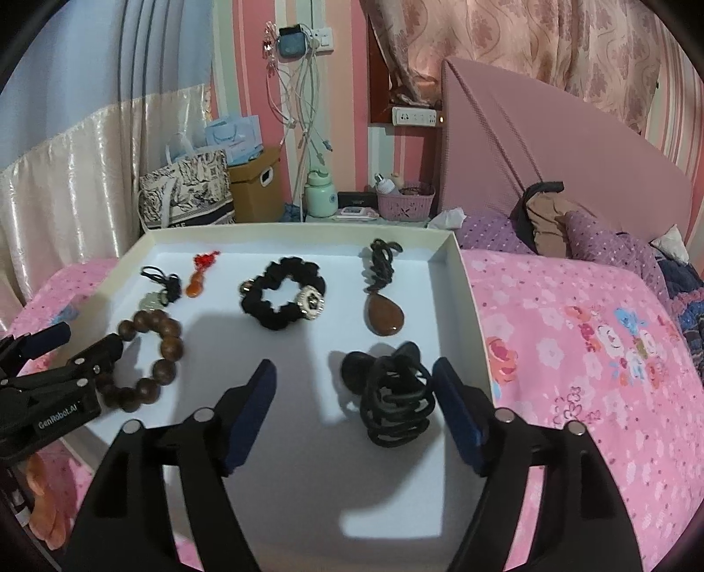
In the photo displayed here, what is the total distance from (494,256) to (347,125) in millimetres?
766

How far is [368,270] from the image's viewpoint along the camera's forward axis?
0.759ft

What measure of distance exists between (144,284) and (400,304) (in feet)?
0.860

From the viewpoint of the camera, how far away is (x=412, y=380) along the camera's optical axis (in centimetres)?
11.5

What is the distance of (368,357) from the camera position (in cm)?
13.9

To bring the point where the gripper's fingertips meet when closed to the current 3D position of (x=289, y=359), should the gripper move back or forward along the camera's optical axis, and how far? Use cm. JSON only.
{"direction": "forward", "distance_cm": 4.3}

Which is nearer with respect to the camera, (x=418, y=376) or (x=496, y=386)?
(x=418, y=376)

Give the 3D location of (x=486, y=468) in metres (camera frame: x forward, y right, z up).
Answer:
(0.059, 0.039, -0.053)

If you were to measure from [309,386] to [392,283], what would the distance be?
107mm

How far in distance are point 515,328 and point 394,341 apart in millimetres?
95

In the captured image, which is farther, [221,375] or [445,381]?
[221,375]

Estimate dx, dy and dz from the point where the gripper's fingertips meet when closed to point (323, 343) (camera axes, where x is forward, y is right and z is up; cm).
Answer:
(5.2, -2.1, -0.1)

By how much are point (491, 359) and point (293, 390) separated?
5.18 inches

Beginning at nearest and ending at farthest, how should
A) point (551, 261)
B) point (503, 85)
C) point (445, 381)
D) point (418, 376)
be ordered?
point (445, 381) < point (418, 376) < point (551, 261) < point (503, 85)

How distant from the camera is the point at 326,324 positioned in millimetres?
192

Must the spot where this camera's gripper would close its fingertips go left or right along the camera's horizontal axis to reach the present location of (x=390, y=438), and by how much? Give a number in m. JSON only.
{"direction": "right", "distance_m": 0.018}

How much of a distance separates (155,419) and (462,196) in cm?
89.9

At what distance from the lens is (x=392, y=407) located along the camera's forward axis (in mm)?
109

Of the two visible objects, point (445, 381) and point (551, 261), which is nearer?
point (445, 381)

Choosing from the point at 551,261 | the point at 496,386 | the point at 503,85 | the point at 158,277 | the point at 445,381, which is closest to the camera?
the point at 445,381

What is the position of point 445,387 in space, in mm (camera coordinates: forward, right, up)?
(97, 37, -39)

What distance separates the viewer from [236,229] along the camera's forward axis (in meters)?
0.237

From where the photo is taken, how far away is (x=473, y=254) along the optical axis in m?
0.249

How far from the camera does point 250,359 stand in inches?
6.76

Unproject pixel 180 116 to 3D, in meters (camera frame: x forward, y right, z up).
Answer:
(0.654, -0.598, 0.595)

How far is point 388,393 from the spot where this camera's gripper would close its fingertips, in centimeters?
2.2

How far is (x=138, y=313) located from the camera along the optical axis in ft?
0.580
